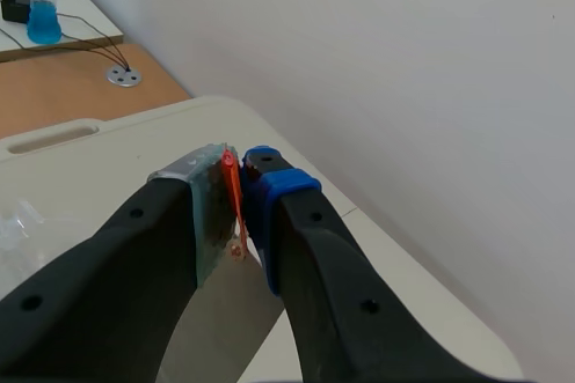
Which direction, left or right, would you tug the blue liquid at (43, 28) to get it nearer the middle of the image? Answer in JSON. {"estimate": "right"}
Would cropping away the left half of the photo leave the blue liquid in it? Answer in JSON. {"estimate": "no"}
